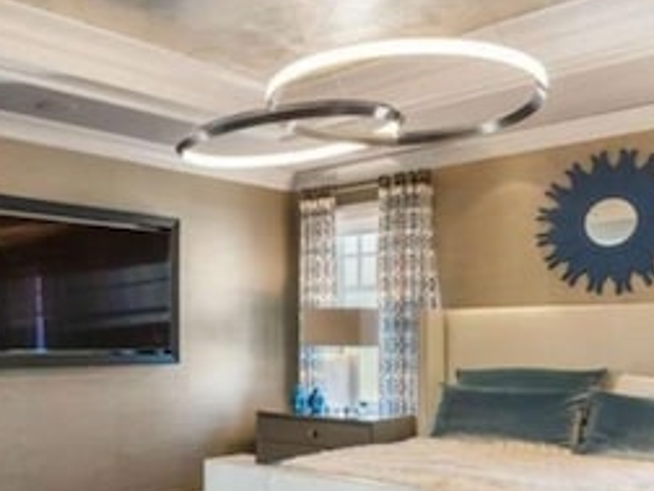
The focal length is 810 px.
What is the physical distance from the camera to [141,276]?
17.5ft

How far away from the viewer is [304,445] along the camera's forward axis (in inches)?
217

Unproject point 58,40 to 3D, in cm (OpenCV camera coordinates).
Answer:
(-134, -102, 397)

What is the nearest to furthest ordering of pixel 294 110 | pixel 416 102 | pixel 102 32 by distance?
pixel 294 110
pixel 102 32
pixel 416 102

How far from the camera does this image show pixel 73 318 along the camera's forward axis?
4.82 metres

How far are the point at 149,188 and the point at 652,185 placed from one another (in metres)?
3.00

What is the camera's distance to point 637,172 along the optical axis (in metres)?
5.29

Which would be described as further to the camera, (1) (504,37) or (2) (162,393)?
(2) (162,393)

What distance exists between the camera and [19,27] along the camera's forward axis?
3794 millimetres

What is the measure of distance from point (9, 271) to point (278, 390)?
265cm

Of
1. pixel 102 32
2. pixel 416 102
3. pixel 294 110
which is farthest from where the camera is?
pixel 416 102

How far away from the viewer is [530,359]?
5.36 metres

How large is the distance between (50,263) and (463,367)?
276 cm

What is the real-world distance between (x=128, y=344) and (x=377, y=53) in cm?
280

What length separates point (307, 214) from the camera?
6.47 m

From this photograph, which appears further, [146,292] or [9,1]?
[146,292]

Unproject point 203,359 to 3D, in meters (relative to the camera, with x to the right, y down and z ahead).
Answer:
(-0.90, 0.83, 5.80)

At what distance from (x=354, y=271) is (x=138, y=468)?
2263 millimetres

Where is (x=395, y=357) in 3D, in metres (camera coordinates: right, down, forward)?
(0.44, 0.79, 5.80)

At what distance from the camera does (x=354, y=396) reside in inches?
246

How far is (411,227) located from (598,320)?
1.35m

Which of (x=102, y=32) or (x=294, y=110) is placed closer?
(x=294, y=110)

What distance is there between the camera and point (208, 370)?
583cm
